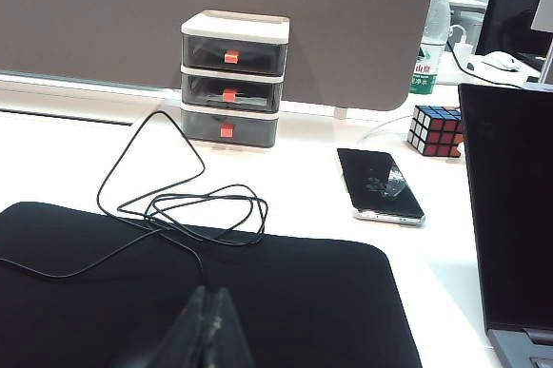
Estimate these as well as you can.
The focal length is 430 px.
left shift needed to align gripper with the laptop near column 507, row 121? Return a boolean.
False

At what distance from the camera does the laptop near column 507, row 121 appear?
Roughly 33.6 cm

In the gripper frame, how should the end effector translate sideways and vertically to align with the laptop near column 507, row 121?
Right: 20.0 cm, down: 8.3 cm

